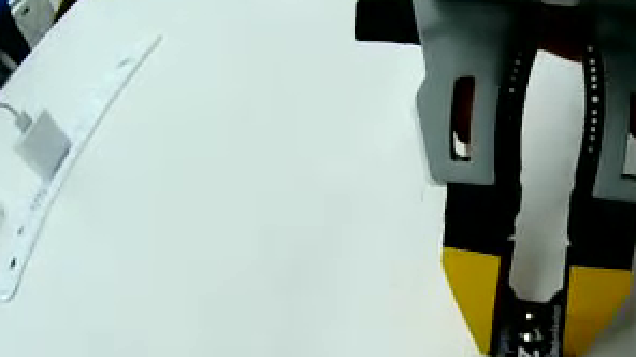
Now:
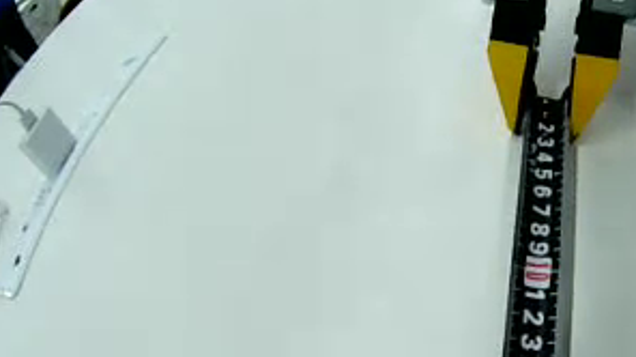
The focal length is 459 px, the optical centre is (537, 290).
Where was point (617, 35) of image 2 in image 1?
moved
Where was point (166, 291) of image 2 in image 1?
[160, 299]
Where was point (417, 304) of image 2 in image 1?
[410, 308]
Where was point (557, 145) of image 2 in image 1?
moved
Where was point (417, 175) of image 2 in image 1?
[409, 179]
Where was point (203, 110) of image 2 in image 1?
[194, 116]
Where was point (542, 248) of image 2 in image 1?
moved
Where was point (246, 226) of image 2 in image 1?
[238, 233]
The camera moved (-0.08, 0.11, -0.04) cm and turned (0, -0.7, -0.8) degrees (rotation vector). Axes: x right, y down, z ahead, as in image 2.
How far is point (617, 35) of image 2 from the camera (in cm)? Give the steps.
Same point in image 1: it moved, so can't triangulate
Depth ≈ 18.8 cm
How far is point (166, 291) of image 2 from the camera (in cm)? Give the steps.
Same point in image 1: (160, 299)
Lens distortion: too large to triangulate
Depth ≈ 18.6 cm
